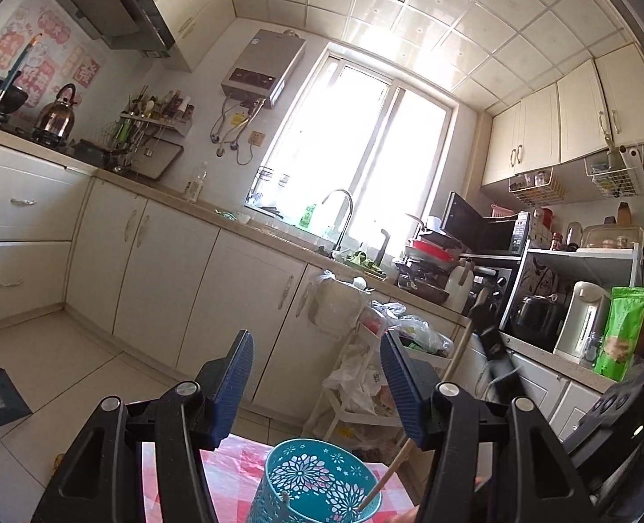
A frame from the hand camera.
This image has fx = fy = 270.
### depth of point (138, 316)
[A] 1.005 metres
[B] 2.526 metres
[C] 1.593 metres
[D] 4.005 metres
[A] 1.005 metres

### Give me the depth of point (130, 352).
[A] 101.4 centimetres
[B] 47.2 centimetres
[A] 101.4 centimetres

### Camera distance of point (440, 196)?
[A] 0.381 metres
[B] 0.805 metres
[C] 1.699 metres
[C] 1.699 metres

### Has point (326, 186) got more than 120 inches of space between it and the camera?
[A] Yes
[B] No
[B] No

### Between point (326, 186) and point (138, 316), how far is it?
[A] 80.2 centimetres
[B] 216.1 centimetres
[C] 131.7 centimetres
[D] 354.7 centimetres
[C] 131.7 centimetres

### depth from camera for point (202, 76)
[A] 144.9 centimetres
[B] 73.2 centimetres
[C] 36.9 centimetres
[A] 144.9 centimetres

